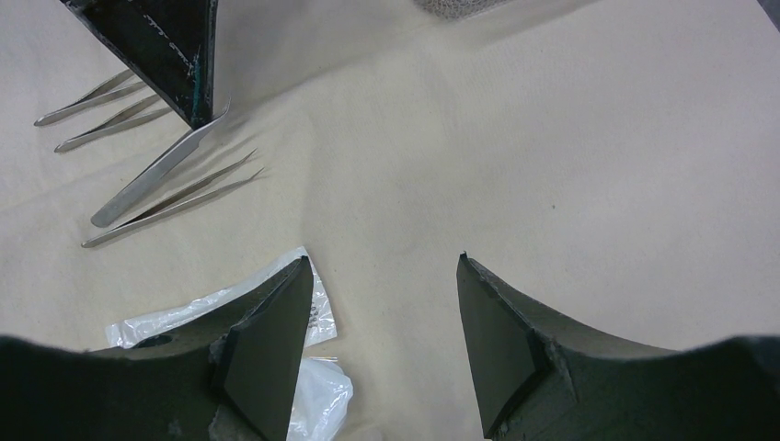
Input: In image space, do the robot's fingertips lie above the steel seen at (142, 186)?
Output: no
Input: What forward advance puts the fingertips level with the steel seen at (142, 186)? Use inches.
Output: 3.7 in
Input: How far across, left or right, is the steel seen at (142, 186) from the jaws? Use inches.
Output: left by 6.1 in
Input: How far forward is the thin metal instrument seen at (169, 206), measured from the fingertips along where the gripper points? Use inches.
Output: 3.3 in
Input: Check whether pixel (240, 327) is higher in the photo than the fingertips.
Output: no
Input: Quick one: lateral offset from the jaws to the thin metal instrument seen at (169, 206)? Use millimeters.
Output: left by 136 mm
